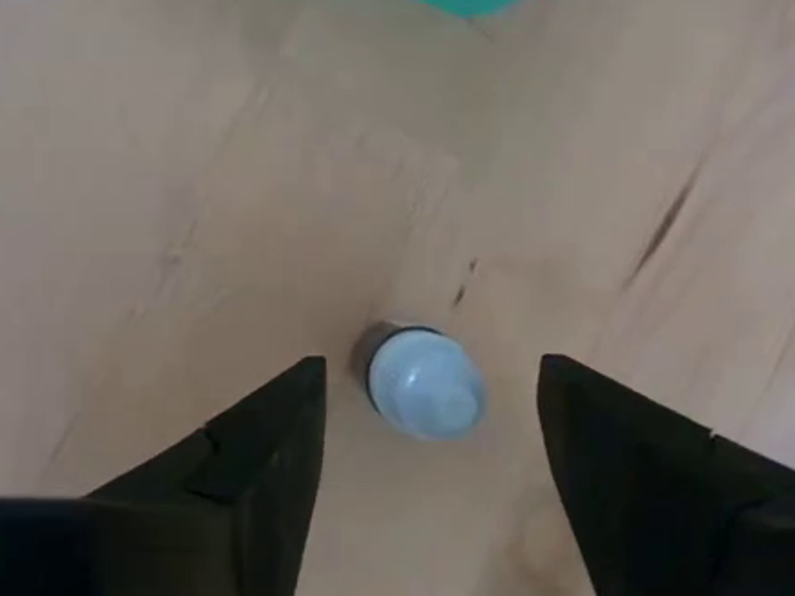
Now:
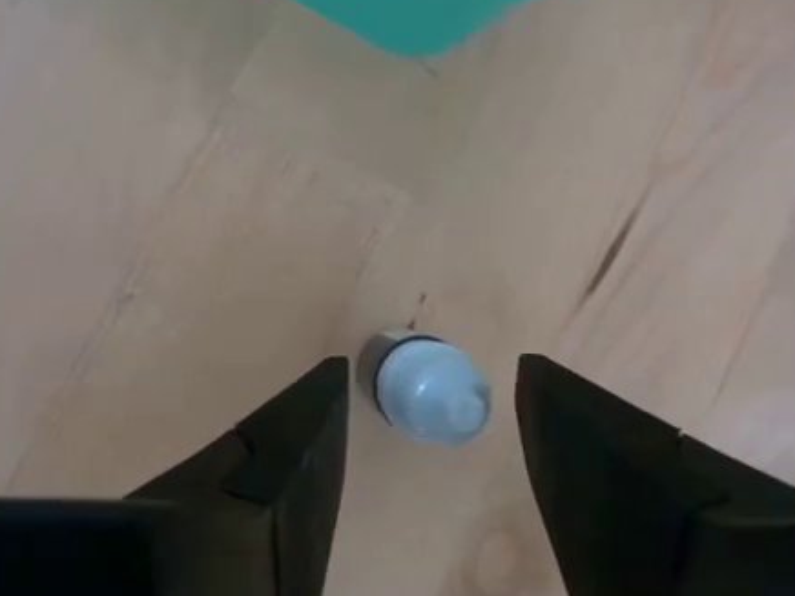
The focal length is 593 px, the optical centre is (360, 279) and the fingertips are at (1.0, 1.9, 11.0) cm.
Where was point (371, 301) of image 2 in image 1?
[416, 271]
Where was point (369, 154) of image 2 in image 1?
[416, 118]
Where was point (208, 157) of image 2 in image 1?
[253, 123]
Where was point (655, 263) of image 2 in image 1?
[711, 234]
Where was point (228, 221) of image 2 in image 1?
[272, 189]
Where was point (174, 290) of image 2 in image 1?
[216, 260]
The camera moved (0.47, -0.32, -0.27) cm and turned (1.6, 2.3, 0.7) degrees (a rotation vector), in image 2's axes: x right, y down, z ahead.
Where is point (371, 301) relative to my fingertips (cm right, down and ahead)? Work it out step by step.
Same point in image 1: (416, 271)
Lens distortion: small
Without the rotation = (416, 271) rotated by (-1.6, -2.3, -0.7) degrees = (392, 287)
Parallax in x = 392 - 371 = 21 px
Pixels from centre = 392 - 360 = 32 px
Depth = (focal length × move right - pixels from centre × move ahead) / parallax = (593 × 0.47 - 32 × (-0.27)) / 21 = (278.71 - (-8.64)) / 21 = 287.35 / 21 = 13.7 cm
Right of the camera = (x - centre x) × depth / focal length = (371 - 360) × 13.7 / 593 = 0.3 cm
Down from the camera = (y - centre y) × depth / focal length = (301 - 279) × 13.7 / 593 = 0.5 cm
Offset = (right, down, depth) - fingertips = (0.3, 0.5, 13.7) - (1.0, 1.9, 11.0) = (-0.7, -1.4, 2.7) cm
Would the fingertips close on that exact spot? no
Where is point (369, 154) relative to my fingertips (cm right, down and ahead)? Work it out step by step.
Same point in image 1: (416, 118)
Lens distortion: small
Without the rotation = (416, 118) rotated by (-1.6, -2.3, -0.7) degrees = (390, 136)
Parallax in x = 390 - 369 = 21 px
Pixels from centre = 390 - 360 = 30 px
Depth = (focal length × move right - pixels from centre × move ahead) / parallax = (593 × 0.47 - 30 × (-0.27)) / 21 = (278.71 - (-8.1)) / 21 = 286.81 / 21 = 13.7 cm
Right of the camera = (x - centre x) × depth / focal length = (369 - 360) × 13.7 / 593 = 0.2 cm
Down from the camera = (y - centre y) × depth / focal length = (154 - 279) × 13.7 / 593 = -2.9 cm
Offset = (right, down, depth) - fingertips = (0.2, -2.9, 13.7) - (1.0, 1.9, 11.0) = (-0.8, -4.8, 2.7) cm
Would the fingertips close on that exact spot? no
